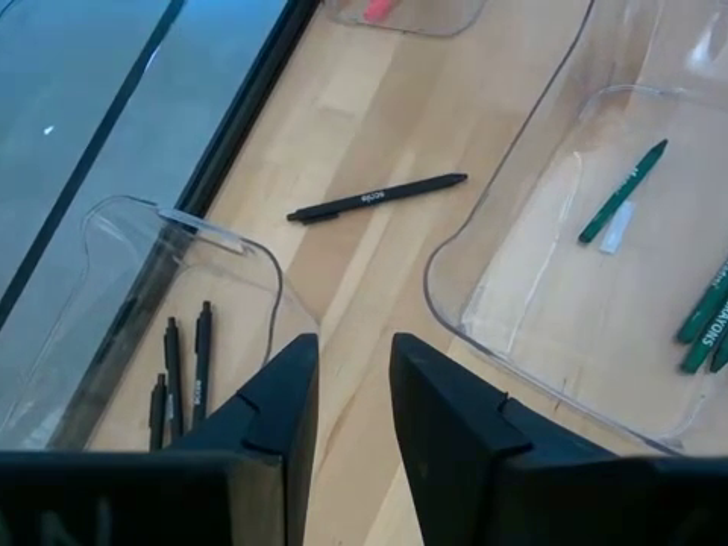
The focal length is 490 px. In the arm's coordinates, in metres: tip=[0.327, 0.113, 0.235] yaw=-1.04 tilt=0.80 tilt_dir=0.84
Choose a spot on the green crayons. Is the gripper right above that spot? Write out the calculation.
Green crayons: pixel (718, 294)
Going straight down, the gripper lands at: (438, 445)
Offset right in the image: about 0.174 m
Offset up in the image: about 0.082 m
Image right, in the arm's axes = (cos(yaw), sin(yaw)) = (cos(-1.04), sin(-1.04)) = (0.506, -0.862)
Image up, in the arm's axes = (-sin(yaw), cos(yaw)) = (0.862, 0.506)
Move = offset right * image right + offset up * image up = 0.174 * (0.506, -0.862) + 0.082 * (0.862, 0.506) = (0.159, -0.108) m
Goal = tip + move = (0.327, 0.113) + (0.159, -0.108) = (0.486, 0.005) m
Length of the move = sqrt(0.159^2 + (-0.108)^2) = 0.192 m
Lined up (within 0.02 m)? 0.192 >= 0.02, so no
